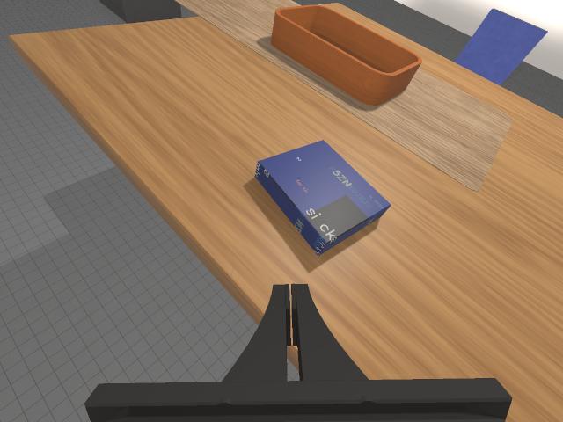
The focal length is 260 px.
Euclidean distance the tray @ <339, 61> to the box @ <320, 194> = 27.5 centimetres
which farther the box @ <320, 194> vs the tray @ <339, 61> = The tray
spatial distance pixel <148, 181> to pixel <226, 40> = 34.0 centimetres
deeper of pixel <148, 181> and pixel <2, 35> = Pixel <2, 35>
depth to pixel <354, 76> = 39.8 centimetres
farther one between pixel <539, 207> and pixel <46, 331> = Pixel <46, 331>
